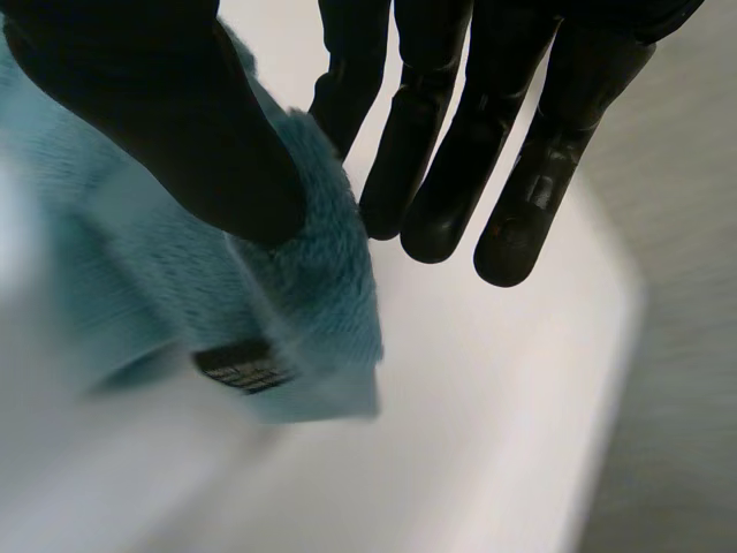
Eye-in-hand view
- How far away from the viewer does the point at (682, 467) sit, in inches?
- about 28.7 inches
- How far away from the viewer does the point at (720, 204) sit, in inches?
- about 21.4 inches
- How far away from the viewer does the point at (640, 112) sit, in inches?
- about 21.6 inches
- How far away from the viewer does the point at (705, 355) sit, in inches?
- about 24.8 inches
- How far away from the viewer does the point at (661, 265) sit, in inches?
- about 24.1 inches
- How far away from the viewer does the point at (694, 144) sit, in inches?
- about 20.9 inches
